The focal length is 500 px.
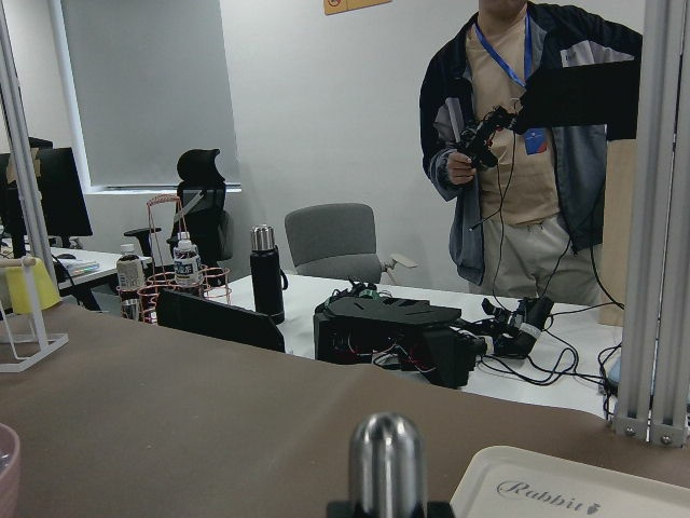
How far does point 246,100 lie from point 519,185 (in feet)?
6.669

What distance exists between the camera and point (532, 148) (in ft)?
4.551

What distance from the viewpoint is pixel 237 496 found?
49.0 centimetres

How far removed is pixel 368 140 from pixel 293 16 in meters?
0.784

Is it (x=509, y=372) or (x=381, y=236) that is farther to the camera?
(x=381, y=236)

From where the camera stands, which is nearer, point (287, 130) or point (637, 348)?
point (637, 348)

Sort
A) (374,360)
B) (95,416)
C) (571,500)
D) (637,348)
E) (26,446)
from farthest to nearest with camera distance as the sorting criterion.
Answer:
(374,360) → (95,416) → (26,446) → (637,348) → (571,500)

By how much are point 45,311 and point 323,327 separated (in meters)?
0.669

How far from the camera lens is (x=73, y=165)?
174.5cm

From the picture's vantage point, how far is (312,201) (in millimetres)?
2921

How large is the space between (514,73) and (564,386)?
900mm

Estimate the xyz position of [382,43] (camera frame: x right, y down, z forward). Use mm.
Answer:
(178, -1059, 2471)

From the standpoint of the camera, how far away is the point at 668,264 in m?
0.475

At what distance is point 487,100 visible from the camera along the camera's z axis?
56.28 inches

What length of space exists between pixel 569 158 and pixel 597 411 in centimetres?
79.2

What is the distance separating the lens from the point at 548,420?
1.893 feet

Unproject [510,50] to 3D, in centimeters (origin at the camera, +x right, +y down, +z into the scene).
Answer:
(45.4, -57.3, 137.8)

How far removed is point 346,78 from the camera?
261.2 cm

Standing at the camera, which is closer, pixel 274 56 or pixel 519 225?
pixel 519 225

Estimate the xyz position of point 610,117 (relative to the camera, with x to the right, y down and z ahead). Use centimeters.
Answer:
(52.8, -28.0, 99.3)

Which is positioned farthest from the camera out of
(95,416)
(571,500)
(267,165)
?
(267,165)

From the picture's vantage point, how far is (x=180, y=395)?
2.295 ft

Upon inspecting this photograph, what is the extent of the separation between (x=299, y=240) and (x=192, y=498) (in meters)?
1.786
